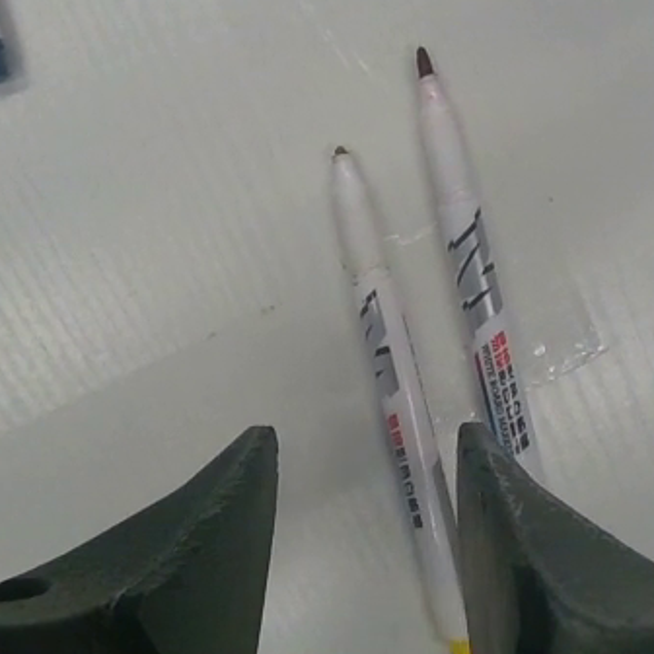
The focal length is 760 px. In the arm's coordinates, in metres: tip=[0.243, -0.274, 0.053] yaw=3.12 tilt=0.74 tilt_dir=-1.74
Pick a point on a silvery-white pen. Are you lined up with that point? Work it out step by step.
Silvery-white pen: at (405, 413)
Where the gripper would land if it went straight down: (353, 400)
Gap right in the image ≈ 0.012 m
Gap up in the image ≈ -0.002 m
Image right, in the arm's axes = (cos(yaw), sin(yaw)) = (cos(3.12), sin(3.12)) = (-1.000, 0.022)
Image up, in the arm's axes = (-sin(yaw), cos(yaw)) = (-0.022, -1.000)
Move = gap right × image right + gap up × image up = 0.012 × (-1.000, 0.022) + (-0.002) × (-0.022, -1.000) = (-0.012, 0.002) m
New position = tip + move = (0.243, -0.274) + (-0.012, 0.002) = (0.231, -0.272) m
Distance to move = √((-0.012)² + 0.002²) = 0.012 m
Lined up (within 0.02 m)? 0.012 < 0.02, so yes
